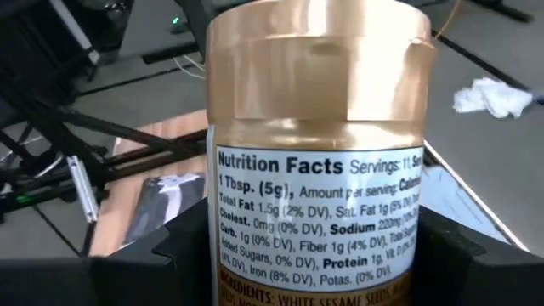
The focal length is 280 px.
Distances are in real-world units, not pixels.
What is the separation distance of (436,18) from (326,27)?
3320 mm

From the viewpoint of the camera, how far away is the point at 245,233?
0.063m

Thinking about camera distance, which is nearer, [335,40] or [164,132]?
[335,40]

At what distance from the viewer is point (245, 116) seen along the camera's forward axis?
61 mm

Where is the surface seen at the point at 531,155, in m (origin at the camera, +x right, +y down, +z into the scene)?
(1.345, 0.007, 1.444)

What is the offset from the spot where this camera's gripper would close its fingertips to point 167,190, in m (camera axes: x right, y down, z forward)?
(-0.265, 0.065, 0.525)

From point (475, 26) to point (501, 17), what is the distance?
27.5 cm

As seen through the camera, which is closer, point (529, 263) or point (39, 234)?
point (529, 263)

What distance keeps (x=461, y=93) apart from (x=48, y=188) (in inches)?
87.40

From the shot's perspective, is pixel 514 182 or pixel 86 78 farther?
pixel 86 78

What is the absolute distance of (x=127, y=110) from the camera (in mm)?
2374

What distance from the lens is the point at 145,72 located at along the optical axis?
9.178ft

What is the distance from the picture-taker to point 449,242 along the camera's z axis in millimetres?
65

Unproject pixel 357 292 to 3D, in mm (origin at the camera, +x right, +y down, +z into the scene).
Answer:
(17, 30, 60)

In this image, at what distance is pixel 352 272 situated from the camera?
0.195ft

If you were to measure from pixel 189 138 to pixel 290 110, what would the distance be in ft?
2.342

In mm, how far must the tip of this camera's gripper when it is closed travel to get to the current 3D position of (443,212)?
441

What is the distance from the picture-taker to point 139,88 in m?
2.590

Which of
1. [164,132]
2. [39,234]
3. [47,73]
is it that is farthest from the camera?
[47,73]

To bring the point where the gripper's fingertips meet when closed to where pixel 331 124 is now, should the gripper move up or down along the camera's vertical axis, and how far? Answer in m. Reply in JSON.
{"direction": "up", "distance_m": 0.025}

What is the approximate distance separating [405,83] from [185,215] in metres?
0.067

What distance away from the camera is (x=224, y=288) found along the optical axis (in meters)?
0.071

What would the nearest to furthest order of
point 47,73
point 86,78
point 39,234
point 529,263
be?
point 529,263, point 39,234, point 47,73, point 86,78

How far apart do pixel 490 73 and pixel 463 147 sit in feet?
2.706

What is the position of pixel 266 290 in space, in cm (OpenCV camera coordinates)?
(-0.3, 3.0, 6.1)

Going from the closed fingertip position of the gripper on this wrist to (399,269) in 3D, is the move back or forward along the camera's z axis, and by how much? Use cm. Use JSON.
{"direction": "back", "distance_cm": 4.4}

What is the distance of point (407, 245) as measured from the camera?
6.8 centimetres
